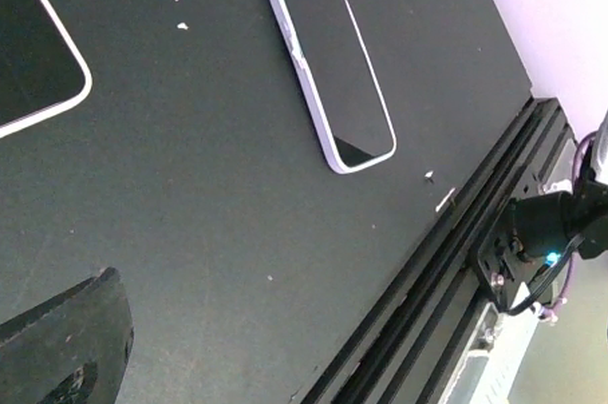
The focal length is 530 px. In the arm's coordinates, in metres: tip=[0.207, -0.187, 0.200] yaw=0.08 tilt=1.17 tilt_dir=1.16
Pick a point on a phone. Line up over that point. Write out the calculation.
Phone: at (314, 11)
Where the gripper would land: (16, 358)
Offset right in the image: about 0.127 m
Offset up in the image: about 0.253 m
Image right, in the arm's axes = (cos(yaw), sin(yaw)) = (cos(0.08), sin(0.08)) = (0.997, 0.080)
Image up, in the arm's axes = (-sin(yaw), cos(yaw)) = (-0.080, 0.997)
Move = offset right * image right + offset up * image up = 0.127 * (0.997, 0.080) + 0.253 * (-0.080, 0.997) = (0.106, 0.262) m
Target = tip + move = (0.207, -0.187) + (0.106, 0.262) = (0.313, 0.075) m
Length of the move = sqrt(0.106^2 + 0.262^2) = 0.283 m
Lined up before the move (within 0.02 m)? 0.283 >= 0.02, so no
